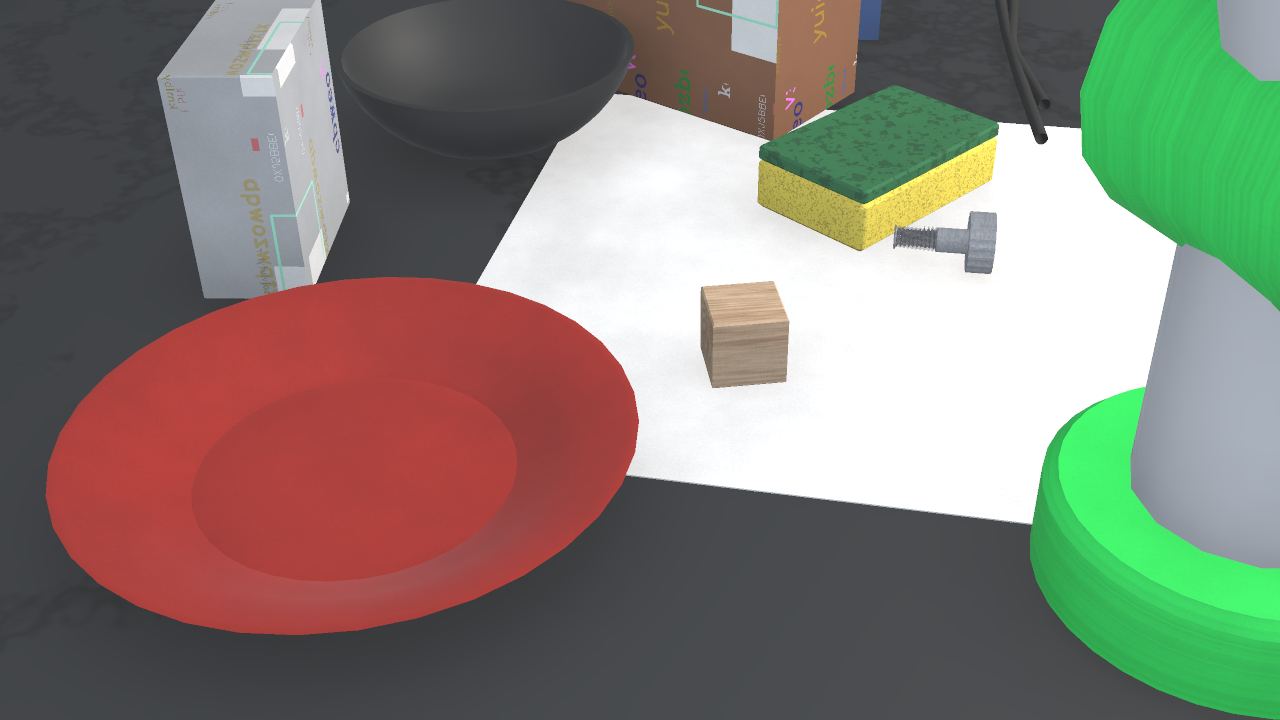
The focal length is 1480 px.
Prompt: Depth to the box at x=257, y=145, please. No need to be exact. Use a full sentence.
Response: By my estimate, the box at x=257, y=145 is 21 inches from the camera.

Prompt: closest to cam between the plate at x=342, y=455 and the bolt at x=957, y=240? Use a full sentence.
Response: The nearer to the camera, of the plate at x=342, y=455 and the bolt at x=957, y=240, is the plate.

Prompt: Please report the distance between the lens and the cube at x=744, y=334. No need to be exact. Use a full sentence.
Response: Along the camera's viewing axis, the cube at x=744, y=334 is 20 inches out.

Prompt: Camera-to-spot at pixel x=1035, y=267 range? No need to be exact. Use a full sentence.
Response: The spot at pixel x=1035, y=267 appears at a camera distance of 23 inches.

Prompt: Say which is nearer to the lens: the spot at pixel x=710, y=359 or the spot at pixel x=49, y=194. Use a full sentence.
Response: Looking at the spot at pixel x=710, y=359 and the spot at pixel x=49, y=194, what sits nearer the lens is the spot at pixel x=710, y=359.

Prompt: How much distance separates the camera from the spot at pixel x=97, y=272? No need to be exact. Use a full sentence.
Response: Relative to the camera, the spot at pixel x=97, y=272 sits at a depth of 23 inches.

Prompt: Can you tell how much farther the camera is from the spot at pixel x=1084, y=335 than from the spot at pixel x=1059, y=460? No need to be exact. Use a full sentence.
Response: The camera's distance to the spot at pixel x=1084, y=335 is greater than its distance to the spot at pixel x=1059, y=460 by 5 inches.

Prompt: The cube at x=744, y=334 from the spot at pixel x=1035, y=267, distance? No need to be exact. Use a full sentence.
Response: The vector from the cube at x=744, y=334 to the spot at pixel x=1035, y=267 has a length of 6 inches.

